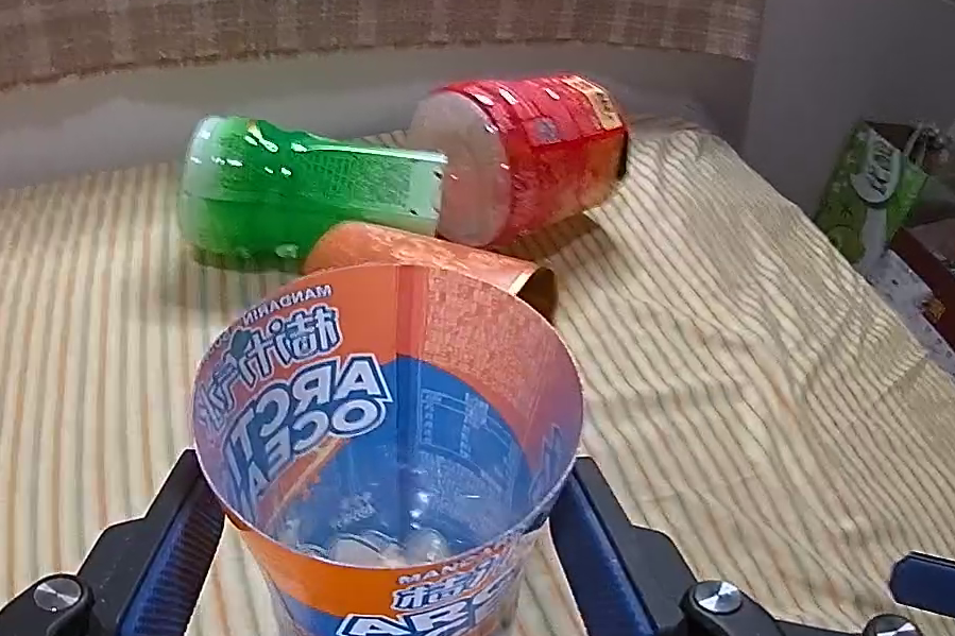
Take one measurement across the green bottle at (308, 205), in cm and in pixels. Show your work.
Real size ≈ 11.1 cm
Edge pixels: (180, 184), (434, 226)
Size in the image = √((434 - 180)² + (226 - 184)²) = 257 px
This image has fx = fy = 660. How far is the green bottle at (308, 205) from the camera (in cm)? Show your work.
Depth = focal length × real size / size in the image = 660 × 11.1 / 257 = 28.5 cm
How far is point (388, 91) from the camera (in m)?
0.41
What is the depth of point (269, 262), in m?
0.32
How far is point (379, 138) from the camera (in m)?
0.42
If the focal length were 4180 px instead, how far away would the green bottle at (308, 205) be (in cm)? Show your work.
Depth = focal length × real size / size in the image = 4180 × 11.1 / 257 = 180.5 cm
